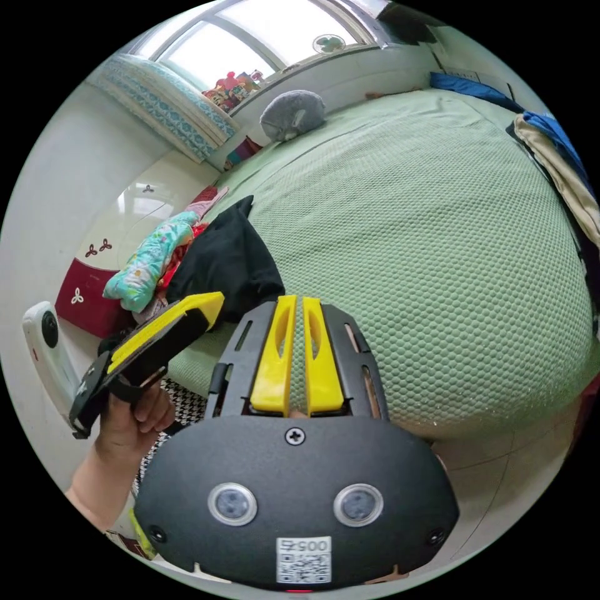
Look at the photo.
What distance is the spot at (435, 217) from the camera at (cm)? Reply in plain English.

It's 16 cm away.

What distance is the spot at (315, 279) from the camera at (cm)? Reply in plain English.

It's 23 cm away.

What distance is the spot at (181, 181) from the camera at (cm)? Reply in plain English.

It's 101 cm away.

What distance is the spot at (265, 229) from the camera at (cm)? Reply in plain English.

It's 35 cm away.

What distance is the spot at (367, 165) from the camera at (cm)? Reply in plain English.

It's 26 cm away.

